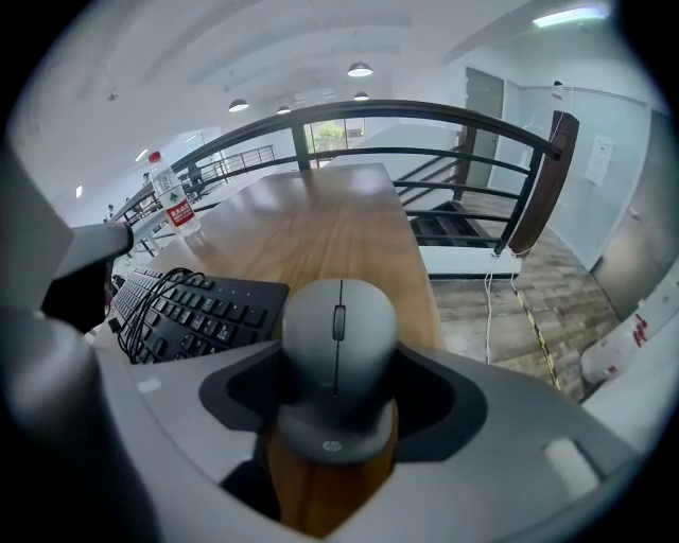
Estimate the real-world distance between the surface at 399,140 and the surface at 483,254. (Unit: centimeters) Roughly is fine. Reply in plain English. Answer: The 3D distance between the surface at 399,140 and the surface at 483,254 comes to 161 cm.
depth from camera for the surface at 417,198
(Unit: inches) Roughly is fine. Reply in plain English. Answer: Seen from the camera, the surface at 417,198 lies at a depth of 80 in.
